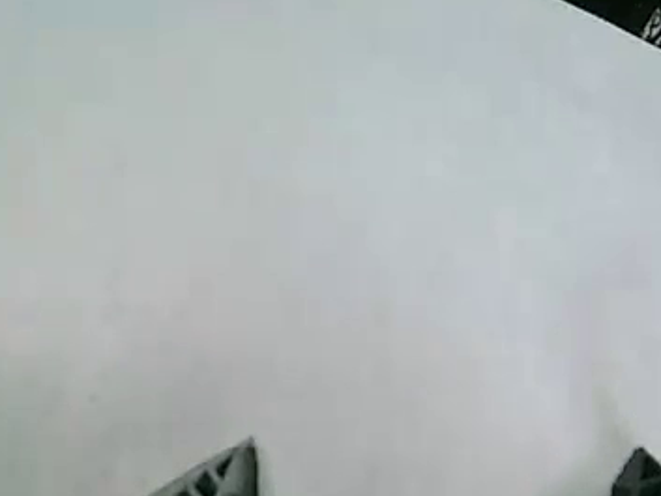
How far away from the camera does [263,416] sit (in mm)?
202

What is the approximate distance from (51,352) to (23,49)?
89 mm

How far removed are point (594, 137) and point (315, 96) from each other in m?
0.094

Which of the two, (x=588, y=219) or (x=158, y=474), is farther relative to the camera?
(x=588, y=219)

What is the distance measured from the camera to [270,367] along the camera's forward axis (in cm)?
20.9

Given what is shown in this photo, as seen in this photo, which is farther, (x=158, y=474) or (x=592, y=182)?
(x=592, y=182)

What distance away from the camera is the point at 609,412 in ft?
0.761

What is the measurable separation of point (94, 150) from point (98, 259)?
32 millimetres

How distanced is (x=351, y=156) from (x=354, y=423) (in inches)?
3.16

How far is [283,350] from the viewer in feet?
0.697

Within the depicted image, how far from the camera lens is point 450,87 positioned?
273 millimetres

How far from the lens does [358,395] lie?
0.697ft

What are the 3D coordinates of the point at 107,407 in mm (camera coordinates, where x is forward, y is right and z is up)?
(193, -51, -37)

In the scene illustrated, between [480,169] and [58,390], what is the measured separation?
0.457 ft

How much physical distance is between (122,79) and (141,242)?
51 millimetres

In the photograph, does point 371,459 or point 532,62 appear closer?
point 371,459

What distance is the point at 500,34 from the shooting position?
291mm

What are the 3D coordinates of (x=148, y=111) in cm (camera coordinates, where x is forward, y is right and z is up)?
(23.5, -5.0, 3.8)

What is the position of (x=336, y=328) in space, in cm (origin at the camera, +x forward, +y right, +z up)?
(22.0, 0.1, -2.1)

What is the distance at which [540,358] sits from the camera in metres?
0.234

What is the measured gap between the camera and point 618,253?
260 millimetres
